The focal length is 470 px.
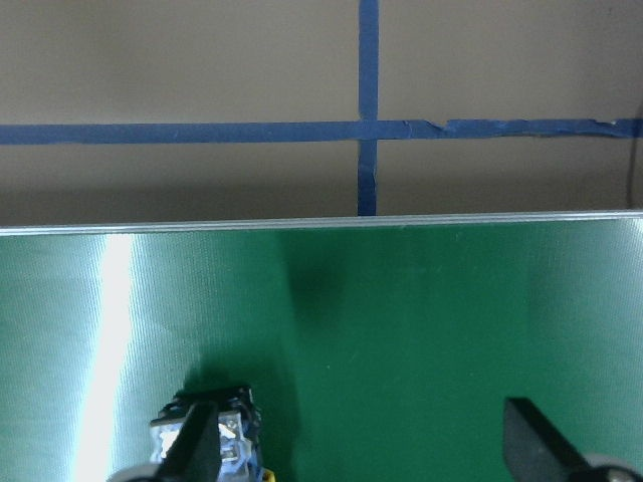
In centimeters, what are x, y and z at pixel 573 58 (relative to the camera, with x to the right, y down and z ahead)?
(12.9, -9.5, 24.1)

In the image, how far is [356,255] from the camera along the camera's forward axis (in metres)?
0.19

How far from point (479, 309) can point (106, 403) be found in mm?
158

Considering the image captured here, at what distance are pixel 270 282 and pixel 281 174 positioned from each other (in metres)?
0.08

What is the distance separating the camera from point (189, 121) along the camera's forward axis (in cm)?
24.2

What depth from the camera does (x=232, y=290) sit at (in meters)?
0.19

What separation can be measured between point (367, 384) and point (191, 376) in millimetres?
73

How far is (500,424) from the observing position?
7.79 inches

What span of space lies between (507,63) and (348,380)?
0.18 metres

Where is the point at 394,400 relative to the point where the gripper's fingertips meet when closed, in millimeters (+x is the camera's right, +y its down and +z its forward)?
(18, 9, 35)

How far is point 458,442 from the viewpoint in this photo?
198 mm

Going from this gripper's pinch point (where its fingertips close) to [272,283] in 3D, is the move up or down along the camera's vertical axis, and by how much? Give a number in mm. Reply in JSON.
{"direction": "up", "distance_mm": 41}

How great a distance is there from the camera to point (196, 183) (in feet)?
0.81

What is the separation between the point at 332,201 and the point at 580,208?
135 millimetres

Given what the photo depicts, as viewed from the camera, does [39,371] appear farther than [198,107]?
No

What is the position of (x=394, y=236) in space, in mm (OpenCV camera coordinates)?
(28, -2, 184)

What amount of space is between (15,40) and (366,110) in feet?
0.59

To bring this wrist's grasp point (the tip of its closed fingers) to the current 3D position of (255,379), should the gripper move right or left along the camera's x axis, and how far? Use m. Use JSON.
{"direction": "left", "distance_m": 0.040}

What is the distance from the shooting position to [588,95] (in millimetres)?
245

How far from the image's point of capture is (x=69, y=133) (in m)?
0.24

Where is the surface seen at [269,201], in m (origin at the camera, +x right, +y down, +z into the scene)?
(-0.029, -0.021, 0.250)

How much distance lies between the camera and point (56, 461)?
0.20 m

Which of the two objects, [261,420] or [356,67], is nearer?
[261,420]

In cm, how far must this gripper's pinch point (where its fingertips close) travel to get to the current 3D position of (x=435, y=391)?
5.0

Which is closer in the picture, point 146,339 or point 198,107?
point 146,339
